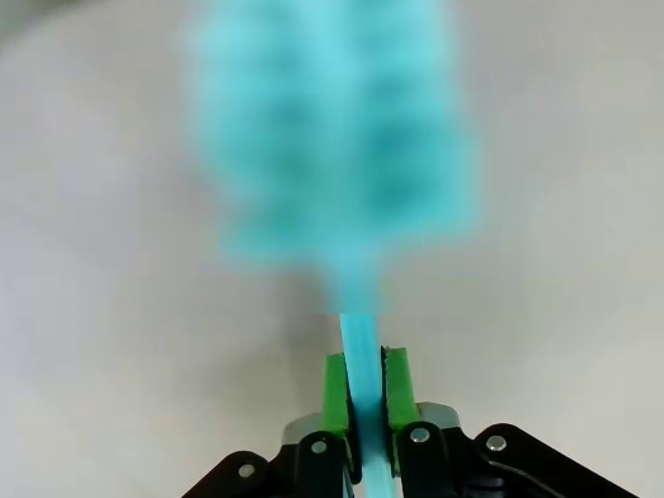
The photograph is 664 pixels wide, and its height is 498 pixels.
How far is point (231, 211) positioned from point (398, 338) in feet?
0.277

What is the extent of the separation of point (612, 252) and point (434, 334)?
90 millimetres

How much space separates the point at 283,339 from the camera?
0.612ft

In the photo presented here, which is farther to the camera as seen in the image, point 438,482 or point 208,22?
point 208,22

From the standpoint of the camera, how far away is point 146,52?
6.57 inches

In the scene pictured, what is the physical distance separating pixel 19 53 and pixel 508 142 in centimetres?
22.0

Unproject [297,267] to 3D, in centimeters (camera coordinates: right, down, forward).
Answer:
(-1.4, 0.7, 18.0)

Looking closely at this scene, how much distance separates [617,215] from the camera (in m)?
0.177

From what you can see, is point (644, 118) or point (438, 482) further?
point (644, 118)

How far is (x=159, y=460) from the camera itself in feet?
0.650

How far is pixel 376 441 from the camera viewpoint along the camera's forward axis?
11.9 centimetres

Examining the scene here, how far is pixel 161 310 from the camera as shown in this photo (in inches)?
7.28

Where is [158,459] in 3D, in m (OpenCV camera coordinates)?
(-0.087, 0.101, 0.198)

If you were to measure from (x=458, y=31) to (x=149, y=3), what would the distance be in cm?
12.7

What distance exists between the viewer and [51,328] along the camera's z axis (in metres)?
0.186

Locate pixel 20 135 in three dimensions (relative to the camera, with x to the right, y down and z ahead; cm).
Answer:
(-14.1, -5.2, 17.1)

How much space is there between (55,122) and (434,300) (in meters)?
0.180

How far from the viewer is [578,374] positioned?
189 mm

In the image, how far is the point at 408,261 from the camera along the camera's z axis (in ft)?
0.592

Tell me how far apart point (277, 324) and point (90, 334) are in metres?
0.088

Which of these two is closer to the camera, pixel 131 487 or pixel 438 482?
pixel 438 482
